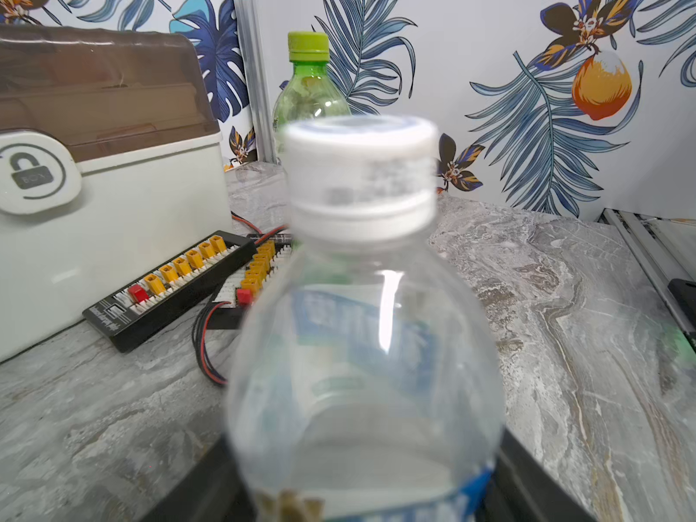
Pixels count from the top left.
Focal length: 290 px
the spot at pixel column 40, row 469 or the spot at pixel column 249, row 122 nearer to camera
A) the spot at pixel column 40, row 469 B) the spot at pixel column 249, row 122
A) the spot at pixel column 40, row 469
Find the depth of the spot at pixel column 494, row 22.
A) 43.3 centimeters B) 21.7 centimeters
A) 43.3 centimeters
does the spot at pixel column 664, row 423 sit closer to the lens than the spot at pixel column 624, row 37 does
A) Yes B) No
A) Yes
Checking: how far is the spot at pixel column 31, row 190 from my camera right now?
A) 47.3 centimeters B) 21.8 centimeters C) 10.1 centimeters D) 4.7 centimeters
B) 21.8 centimeters
